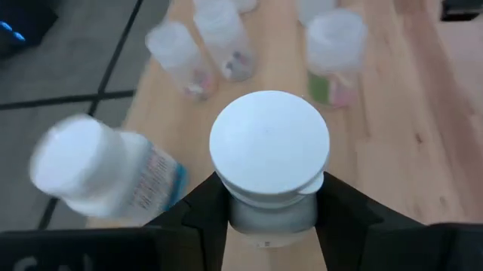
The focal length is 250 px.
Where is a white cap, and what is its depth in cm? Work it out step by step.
Position in the image: (269, 135)
Edge pixels: (215, 167), (326, 127)
Size in the image = √((326 - 215)² + (167 - 127)²) = 118 px
Physical size ≈ 3.6 cm
Distance from the camera = focal length × physical size / size in the image = 250 × 3.6 / 118 = 7.6 cm
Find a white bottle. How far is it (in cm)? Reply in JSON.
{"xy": [219, 22], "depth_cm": 18.0}
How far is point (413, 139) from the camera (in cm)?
29.4
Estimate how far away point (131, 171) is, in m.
0.13
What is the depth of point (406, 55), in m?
0.35
